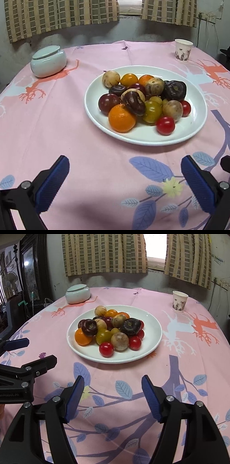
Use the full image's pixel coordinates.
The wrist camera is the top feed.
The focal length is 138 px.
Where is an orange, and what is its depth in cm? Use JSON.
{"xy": [122, 119], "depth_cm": 21.6}
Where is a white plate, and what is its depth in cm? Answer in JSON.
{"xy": [194, 129], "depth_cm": 21.5}
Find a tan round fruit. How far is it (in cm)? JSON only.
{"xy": [110, 78], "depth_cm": 30.5}
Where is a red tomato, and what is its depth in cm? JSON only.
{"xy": [165, 126], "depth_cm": 22.0}
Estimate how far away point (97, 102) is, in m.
0.286
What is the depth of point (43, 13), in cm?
68.7
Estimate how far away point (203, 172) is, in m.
0.080
